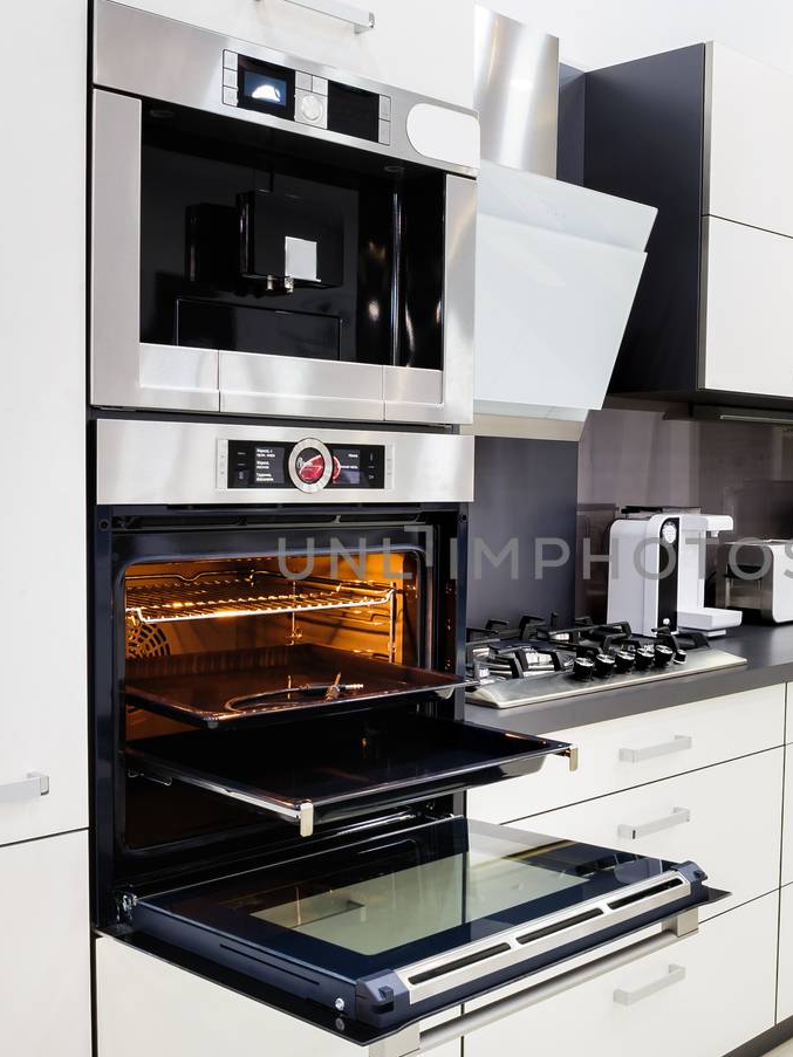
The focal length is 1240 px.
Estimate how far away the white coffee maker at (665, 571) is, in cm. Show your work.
Endpoints: (606, 613), (741, 614)
Real span ≈ 28.7 cm
Apparent span = √((741 - 606)² + (614 - 613)²) = 135 px
Depth = focal length · real span / apparent span = 1240 · 28.7 / 135 = 263.6 cm
